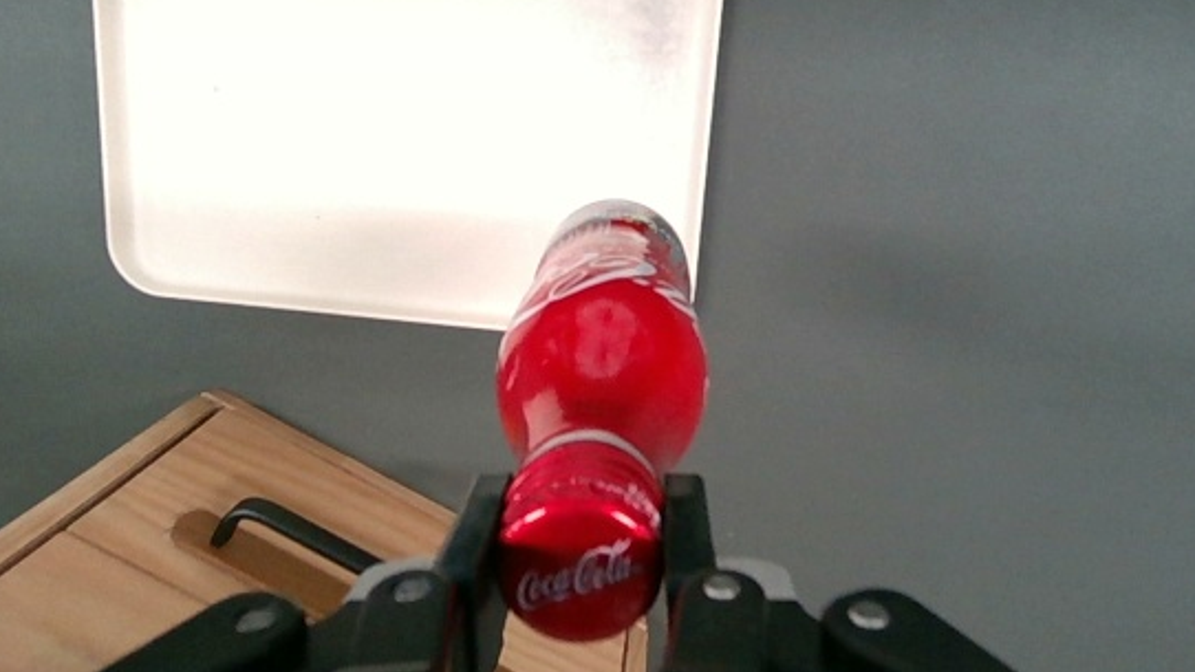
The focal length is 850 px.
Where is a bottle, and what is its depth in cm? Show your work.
Location: (603, 362)
Edges: (503, 420), (697, 420)
Span in the image = 697 - 503 = 194 px
True span ~ 4.3 cm
Distance from the camera = focal length * true span / span in the image = 850 * 4.3 / 194 = 18.8 cm
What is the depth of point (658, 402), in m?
0.18
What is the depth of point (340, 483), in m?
0.55
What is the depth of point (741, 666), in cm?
8.9
